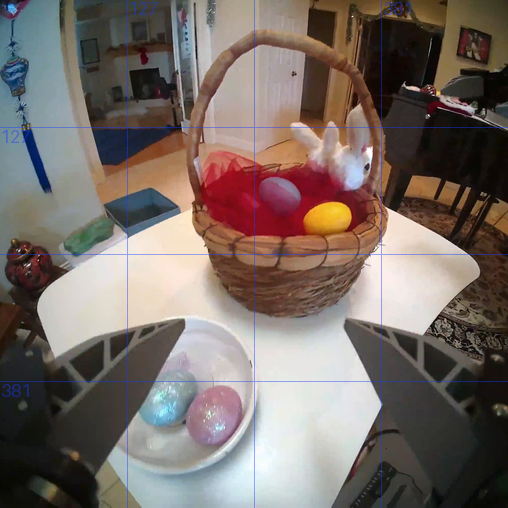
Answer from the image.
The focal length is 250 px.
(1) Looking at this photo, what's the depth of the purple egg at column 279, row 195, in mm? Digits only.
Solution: 270
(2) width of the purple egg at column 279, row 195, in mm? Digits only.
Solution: 50
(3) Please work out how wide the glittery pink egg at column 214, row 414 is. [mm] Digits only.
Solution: 40
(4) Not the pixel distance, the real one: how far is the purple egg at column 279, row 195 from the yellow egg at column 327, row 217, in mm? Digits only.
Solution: 57
